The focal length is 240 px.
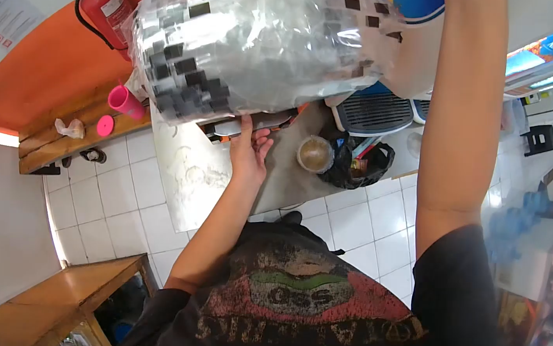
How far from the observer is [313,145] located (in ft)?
1.94

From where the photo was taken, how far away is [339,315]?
0.704ft

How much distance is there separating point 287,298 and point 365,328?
9.8 centimetres

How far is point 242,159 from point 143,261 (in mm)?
1303

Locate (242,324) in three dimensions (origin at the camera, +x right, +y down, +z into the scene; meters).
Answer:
(-0.036, 0.151, 0.206)

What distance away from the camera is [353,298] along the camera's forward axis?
23.9cm

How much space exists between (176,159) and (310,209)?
103.5 cm

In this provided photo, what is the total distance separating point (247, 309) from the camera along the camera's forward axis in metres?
0.23

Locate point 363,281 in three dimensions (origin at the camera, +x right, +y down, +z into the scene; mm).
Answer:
(118, 147, 289)

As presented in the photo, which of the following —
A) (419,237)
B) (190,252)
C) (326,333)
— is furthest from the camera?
(190,252)

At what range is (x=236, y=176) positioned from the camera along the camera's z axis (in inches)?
17.34

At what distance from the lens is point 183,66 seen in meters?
0.14

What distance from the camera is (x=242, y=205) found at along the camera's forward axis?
43.4 centimetres

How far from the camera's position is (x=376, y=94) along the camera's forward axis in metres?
0.62

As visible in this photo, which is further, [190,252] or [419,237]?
[190,252]

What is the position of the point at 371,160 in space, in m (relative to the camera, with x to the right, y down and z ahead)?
(0.284, -0.039, 0.686)

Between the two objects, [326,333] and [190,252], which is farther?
[190,252]

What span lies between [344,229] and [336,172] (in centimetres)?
101.8

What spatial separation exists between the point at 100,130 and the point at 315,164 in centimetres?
106.1

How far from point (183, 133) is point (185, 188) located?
0.15 m

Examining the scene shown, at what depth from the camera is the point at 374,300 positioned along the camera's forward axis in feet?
0.77

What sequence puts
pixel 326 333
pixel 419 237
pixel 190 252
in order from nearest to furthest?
1. pixel 326 333
2. pixel 419 237
3. pixel 190 252
